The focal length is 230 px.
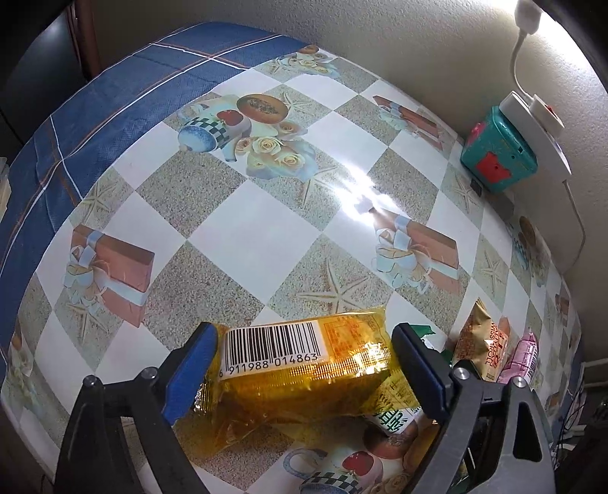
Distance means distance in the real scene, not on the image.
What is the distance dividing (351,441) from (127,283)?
0.183 metres

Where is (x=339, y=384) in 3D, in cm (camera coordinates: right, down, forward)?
(1.5, 5.1, 8.7)

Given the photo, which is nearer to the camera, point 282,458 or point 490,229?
point 282,458

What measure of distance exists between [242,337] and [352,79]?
0.304 meters

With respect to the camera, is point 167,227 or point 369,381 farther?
point 167,227

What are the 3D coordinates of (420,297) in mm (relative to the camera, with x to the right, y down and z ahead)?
(88, 27, 159)

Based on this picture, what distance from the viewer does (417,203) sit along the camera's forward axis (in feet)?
0.602

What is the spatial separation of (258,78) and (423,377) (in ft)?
0.953

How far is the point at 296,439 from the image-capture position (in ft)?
0.382

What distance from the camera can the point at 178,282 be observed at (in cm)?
13.1

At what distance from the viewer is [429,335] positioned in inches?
5.96

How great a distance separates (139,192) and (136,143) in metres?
0.060

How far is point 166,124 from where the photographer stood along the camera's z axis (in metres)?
0.160

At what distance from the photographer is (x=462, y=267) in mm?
176

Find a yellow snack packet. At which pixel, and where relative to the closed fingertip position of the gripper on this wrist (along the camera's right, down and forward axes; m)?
(304, 361), offset (0.001, 0.006, -0.042)

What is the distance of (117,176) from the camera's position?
13.9 centimetres

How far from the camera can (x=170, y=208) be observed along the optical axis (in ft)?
0.464
